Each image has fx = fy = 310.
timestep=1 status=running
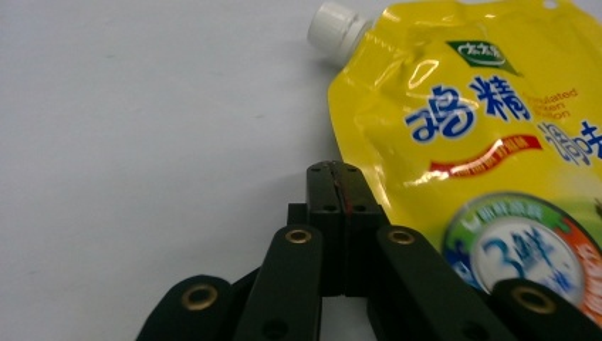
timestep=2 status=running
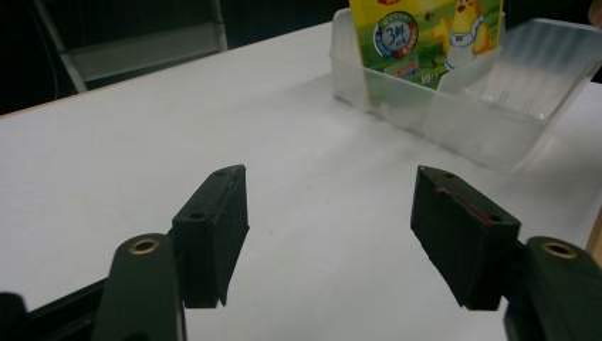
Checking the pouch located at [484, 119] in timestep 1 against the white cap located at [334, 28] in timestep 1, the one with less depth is the pouch.
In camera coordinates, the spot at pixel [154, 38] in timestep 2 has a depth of 153 centimetres.
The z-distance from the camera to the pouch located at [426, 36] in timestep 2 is 30 centimetres.
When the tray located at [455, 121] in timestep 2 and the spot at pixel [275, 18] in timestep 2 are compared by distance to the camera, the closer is the tray located at [455, 121] in timestep 2.
